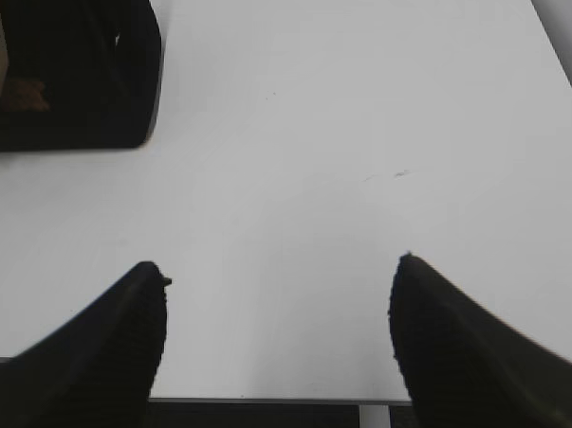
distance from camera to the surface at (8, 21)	31.5 centimeters
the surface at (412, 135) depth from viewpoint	41.9 centimeters
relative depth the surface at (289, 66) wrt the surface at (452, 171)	7.2 centimeters
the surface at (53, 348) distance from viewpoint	7.9 centimeters
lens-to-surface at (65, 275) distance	36.0 centimeters
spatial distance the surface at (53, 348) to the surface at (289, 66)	42.9 centimeters
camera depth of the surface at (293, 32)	49.5 centimeters
